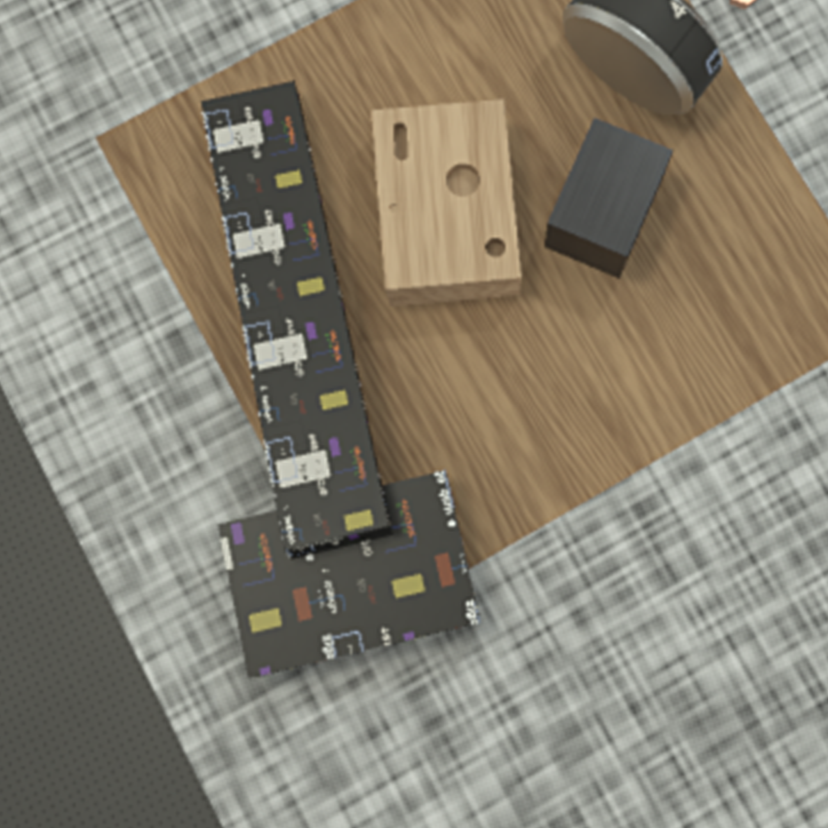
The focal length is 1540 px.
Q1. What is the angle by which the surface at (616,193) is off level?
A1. 0°

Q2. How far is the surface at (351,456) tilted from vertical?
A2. 81°

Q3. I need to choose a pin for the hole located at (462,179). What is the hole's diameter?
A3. 0.7 inches

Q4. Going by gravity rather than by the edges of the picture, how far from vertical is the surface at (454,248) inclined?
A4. 90°

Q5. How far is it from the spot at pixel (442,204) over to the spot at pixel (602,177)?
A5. 3.3 inches

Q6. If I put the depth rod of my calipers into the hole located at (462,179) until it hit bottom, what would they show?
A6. 0.4 inches

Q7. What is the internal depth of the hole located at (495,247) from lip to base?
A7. 0.5 inches

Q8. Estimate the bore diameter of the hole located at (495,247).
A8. 0.4 inches

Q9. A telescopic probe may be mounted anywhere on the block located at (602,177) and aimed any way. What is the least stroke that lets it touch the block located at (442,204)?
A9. 0.6 inches

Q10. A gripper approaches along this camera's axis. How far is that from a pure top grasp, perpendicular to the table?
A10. 8°

